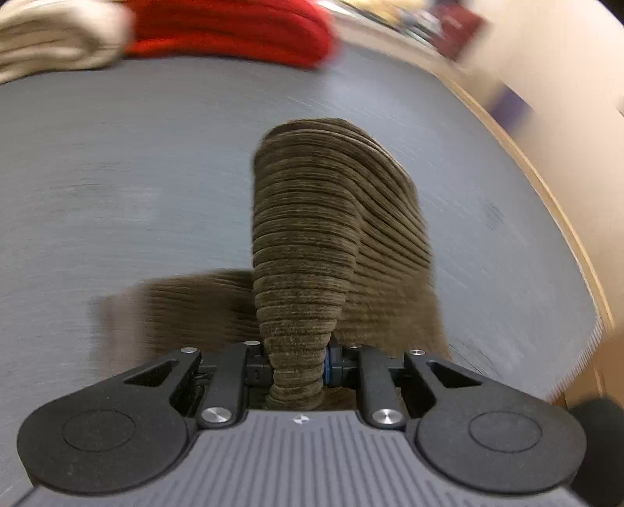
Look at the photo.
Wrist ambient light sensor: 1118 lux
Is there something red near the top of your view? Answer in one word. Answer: Yes
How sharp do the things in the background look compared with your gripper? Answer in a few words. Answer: Blurrier than the gripper
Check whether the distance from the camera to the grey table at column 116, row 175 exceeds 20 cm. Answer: Yes
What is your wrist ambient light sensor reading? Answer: The wrist ambient light sensor reads 1118 lux.
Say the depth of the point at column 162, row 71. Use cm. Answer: 50.7
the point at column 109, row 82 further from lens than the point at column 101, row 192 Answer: Yes
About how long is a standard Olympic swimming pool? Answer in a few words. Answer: About 50 metres
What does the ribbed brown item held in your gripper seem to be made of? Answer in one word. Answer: Fabric
